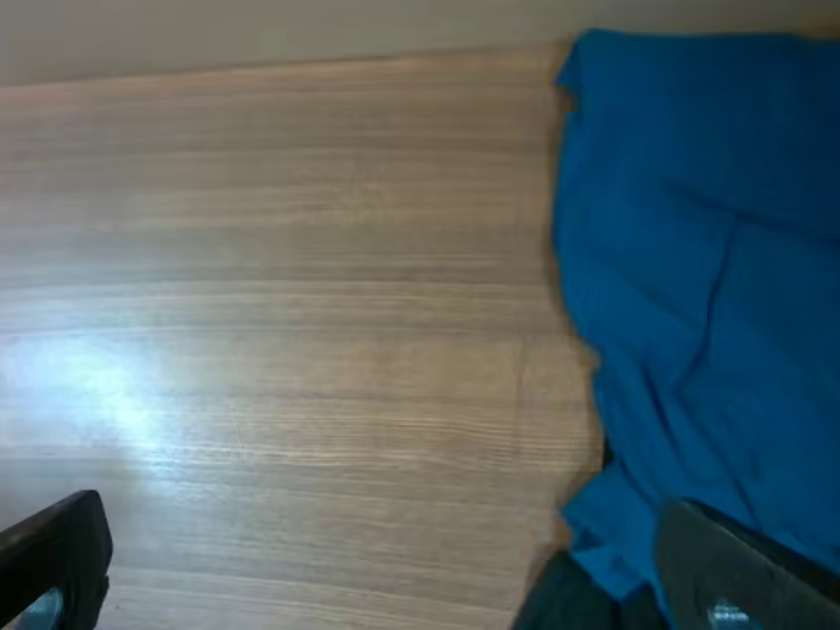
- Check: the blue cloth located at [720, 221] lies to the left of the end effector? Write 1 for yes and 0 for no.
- 0
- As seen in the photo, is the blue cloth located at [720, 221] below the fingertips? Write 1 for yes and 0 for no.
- 0
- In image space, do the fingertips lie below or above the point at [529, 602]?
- above
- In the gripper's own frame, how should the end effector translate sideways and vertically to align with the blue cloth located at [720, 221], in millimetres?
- right: 250 millimetres, then down: 45 millimetres
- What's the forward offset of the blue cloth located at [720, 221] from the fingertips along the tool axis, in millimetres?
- 357 millimetres
